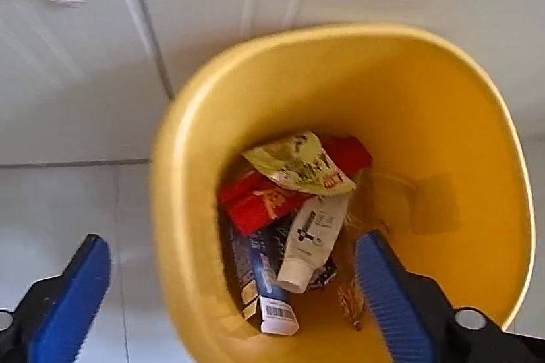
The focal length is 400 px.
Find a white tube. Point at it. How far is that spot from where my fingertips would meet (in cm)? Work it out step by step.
Where the fingertips would meet: pixel (233, 238), depth ≈ 13.1 cm
White tube: pixel (318, 222), depth ≈ 35.4 cm
Ahead = object depth - fingertip depth = 35.4 - 13.1 = 22.3 cm
Right of the fingertips ≈ 7.7 cm
Down from the fingertips ≈ 4.6 cm
Distance = √(ahead² + right² + down²) = √(22.3² + 7.7² + 4.6²) = 24.0 cm
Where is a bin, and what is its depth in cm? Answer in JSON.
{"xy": [424, 109], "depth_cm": 28.5}
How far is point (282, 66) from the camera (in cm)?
25.4
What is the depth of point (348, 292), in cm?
31.5
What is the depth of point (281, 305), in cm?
30.1
